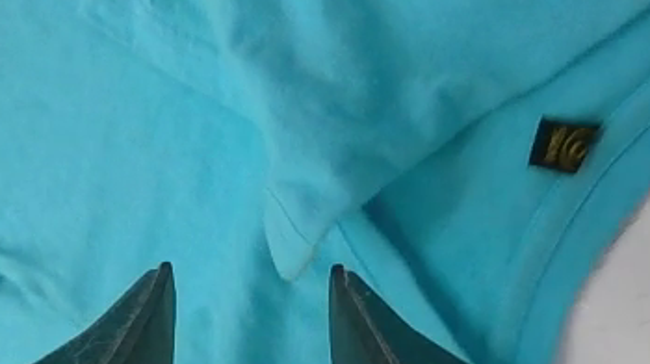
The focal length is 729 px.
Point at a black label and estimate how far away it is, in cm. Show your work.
Position in the image: (565, 144)
Edges: (533, 143), (590, 149)
Span in pixels = √((590 − 533)² + (149 − 143)²) = 57 px
Physical span ≈ 1.6 cm
Distance = focal length × physical span ÷ span in pixels = 729 × 1.6 ÷ 57 = 20.5 cm
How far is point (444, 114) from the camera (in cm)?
23.2
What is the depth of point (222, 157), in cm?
28.1
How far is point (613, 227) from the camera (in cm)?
21.9
